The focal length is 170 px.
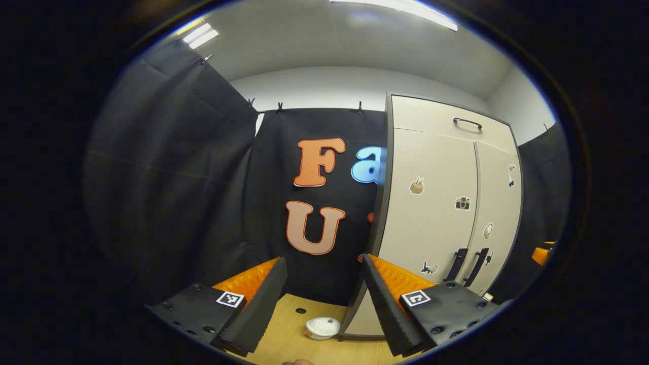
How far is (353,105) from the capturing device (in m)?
1.091

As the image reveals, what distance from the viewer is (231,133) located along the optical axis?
78.7 centimetres

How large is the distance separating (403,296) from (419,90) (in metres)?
2.245

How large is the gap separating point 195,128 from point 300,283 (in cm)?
113.0

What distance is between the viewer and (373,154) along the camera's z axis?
87.3 centimetres

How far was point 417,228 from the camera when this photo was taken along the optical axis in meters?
0.365

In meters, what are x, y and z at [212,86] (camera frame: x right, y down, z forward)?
(-0.568, -0.568, 0.527)

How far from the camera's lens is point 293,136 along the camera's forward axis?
1.001 metres

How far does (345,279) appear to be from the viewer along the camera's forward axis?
2.473 ft

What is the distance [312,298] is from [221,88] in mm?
1514

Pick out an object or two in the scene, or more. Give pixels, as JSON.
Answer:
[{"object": "wooden floor", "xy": [289, 339]}, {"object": "small white round dish", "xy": [323, 327]}]

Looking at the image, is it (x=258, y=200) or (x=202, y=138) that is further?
(x=258, y=200)

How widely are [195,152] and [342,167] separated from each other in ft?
2.499

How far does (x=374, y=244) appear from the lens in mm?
386

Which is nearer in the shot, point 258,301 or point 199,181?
point 258,301

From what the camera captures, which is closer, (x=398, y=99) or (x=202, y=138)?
(x=398, y=99)

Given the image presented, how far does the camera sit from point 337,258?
78.7 centimetres

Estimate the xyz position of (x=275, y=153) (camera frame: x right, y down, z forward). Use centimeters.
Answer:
(-30.8, -23.1, 98.8)
